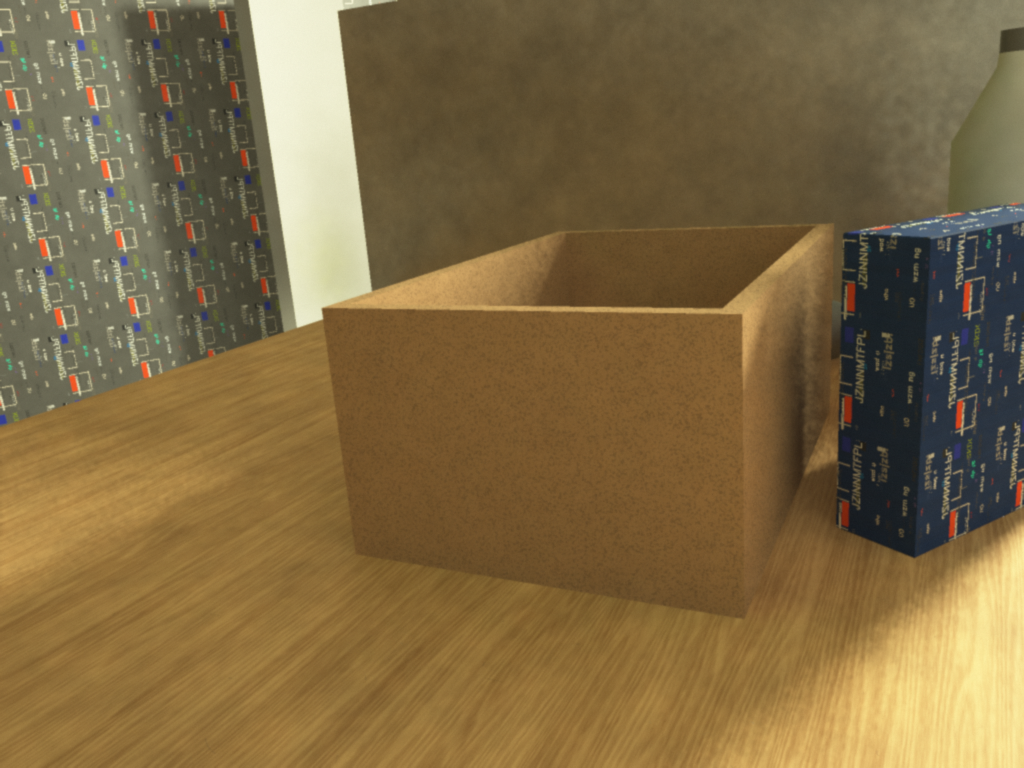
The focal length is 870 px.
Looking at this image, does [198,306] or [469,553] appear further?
[198,306]

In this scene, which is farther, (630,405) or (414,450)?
(414,450)

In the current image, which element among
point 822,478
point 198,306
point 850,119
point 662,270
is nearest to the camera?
point 822,478

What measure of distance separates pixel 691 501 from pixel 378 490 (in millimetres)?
207

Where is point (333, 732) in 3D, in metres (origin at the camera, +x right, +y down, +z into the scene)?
(-0.084, 0.164, 0.410)

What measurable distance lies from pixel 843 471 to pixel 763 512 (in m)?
0.08

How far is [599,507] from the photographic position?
49.7cm

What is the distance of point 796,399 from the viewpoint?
609 millimetres

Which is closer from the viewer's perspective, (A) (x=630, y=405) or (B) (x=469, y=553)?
(A) (x=630, y=405)

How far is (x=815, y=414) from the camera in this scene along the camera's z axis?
2.325 feet

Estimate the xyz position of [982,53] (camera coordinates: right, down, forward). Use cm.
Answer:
(57.8, -40.6, 107.0)

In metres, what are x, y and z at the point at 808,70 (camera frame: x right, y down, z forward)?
(0.396, -0.418, 1.162)

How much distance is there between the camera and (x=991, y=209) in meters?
0.57

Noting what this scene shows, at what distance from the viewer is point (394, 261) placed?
5.067 feet

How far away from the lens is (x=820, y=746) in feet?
1.23

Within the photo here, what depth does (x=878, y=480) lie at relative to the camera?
53.6 cm

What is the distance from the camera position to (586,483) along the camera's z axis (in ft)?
1.63

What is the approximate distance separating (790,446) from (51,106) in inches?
123.35

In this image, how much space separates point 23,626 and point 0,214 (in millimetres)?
2923

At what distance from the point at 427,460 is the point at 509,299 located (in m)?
0.25

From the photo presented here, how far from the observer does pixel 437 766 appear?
382 mm

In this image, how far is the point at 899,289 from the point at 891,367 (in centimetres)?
4.7

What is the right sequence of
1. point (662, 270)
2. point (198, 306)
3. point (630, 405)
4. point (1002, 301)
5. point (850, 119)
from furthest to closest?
point (198, 306) > point (850, 119) > point (662, 270) > point (1002, 301) > point (630, 405)
